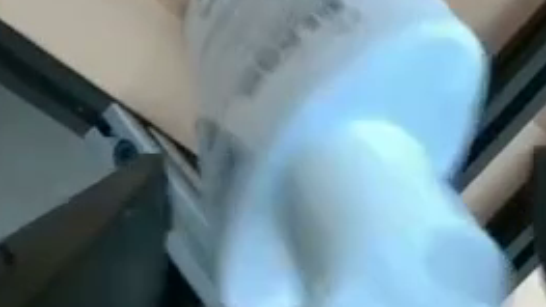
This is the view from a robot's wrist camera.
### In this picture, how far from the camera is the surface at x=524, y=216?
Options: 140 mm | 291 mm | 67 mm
291 mm

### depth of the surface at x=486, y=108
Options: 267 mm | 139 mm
267 mm

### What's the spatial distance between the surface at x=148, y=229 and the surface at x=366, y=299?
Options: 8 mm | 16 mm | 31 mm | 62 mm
31 mm

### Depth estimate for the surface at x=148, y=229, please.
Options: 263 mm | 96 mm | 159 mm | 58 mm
96 mm

